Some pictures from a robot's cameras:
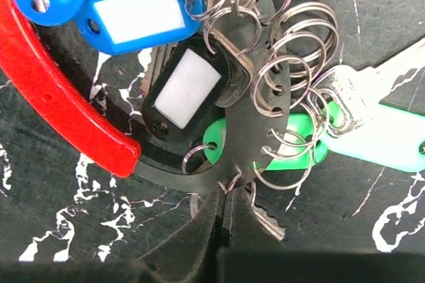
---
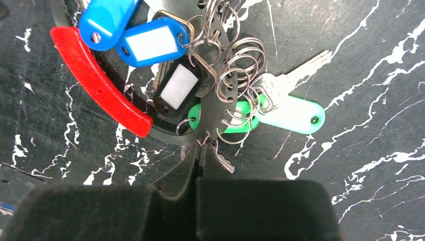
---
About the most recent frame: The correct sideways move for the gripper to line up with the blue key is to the left.
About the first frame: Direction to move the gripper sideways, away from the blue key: right.
